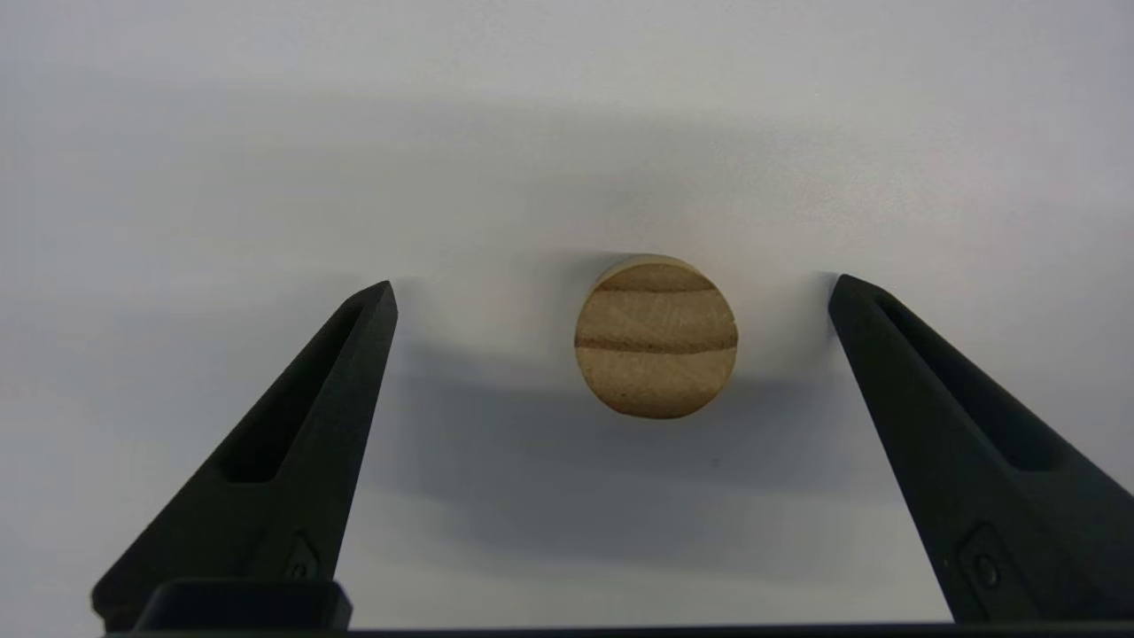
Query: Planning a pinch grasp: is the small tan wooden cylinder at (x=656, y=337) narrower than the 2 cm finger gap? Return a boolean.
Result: False
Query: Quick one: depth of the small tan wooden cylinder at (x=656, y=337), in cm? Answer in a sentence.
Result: The camera is 11.1 cm from the small tan wooden cylinder at (x=656, y=337).
